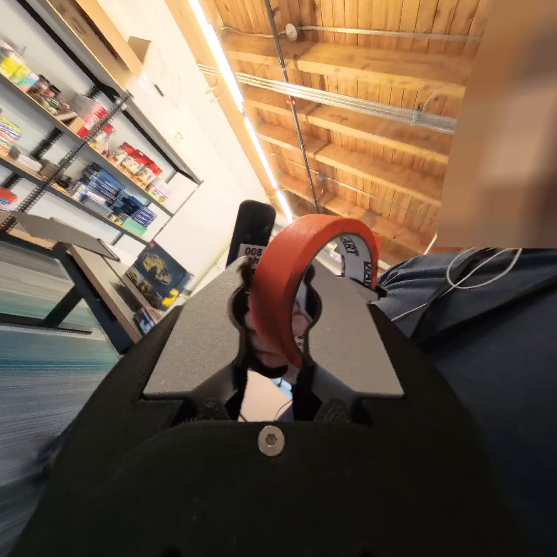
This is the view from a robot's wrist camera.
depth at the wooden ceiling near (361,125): 9 feet
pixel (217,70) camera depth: 9 feet
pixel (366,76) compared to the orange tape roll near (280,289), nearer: the orange tape roll near (280,289)
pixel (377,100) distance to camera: 8 feet
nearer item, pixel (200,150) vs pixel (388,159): pixel (388,159)
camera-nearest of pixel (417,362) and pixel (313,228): pixel (417,362)
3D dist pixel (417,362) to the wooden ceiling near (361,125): 11 feet
